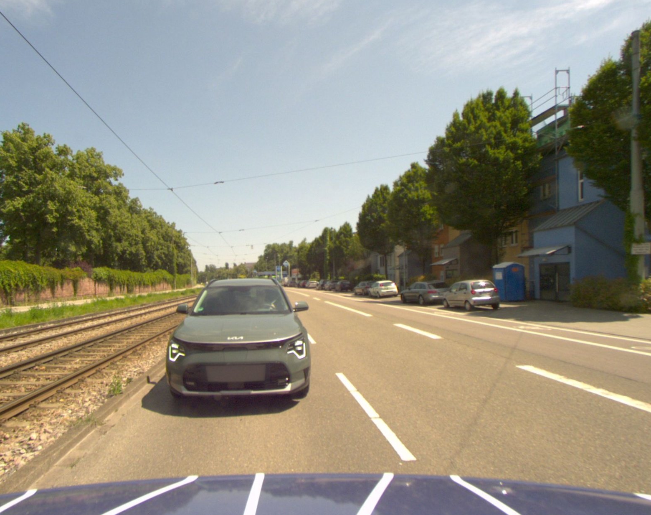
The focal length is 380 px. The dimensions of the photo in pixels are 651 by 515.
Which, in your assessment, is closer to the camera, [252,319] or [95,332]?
[252,319]

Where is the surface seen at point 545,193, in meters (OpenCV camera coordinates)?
(13.66, -3.92, 27.70)

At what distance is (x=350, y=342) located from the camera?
32.4ft

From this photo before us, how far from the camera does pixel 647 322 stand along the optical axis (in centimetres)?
1505

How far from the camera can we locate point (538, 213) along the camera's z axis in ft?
91.7

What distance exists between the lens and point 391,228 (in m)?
39.6

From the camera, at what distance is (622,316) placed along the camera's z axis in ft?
53.8

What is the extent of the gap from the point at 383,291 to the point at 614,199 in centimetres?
1807

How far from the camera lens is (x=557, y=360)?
8.08 m

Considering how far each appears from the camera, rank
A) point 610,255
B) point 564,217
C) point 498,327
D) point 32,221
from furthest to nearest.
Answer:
1. point 32,221
2. point 564,217
3. point 610,255
4. point 498,327

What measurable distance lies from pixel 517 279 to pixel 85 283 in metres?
32.1

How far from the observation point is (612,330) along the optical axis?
13505mm

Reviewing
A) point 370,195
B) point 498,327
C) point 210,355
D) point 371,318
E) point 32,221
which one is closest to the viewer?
point 210,355

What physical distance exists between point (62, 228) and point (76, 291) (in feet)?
20.5

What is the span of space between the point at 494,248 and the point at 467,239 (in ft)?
15.7

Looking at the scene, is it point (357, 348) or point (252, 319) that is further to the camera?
point (357, 348)

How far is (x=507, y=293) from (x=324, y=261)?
179ft

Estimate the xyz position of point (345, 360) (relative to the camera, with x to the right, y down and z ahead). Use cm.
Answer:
(33, 208, 770)

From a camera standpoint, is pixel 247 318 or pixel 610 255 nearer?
pixel 247 318

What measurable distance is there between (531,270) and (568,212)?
5.66 m

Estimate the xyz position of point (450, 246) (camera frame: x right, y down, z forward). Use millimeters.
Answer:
(9870, -783, 33988)

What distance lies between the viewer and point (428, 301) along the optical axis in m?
24.6

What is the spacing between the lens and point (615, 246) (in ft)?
70.8
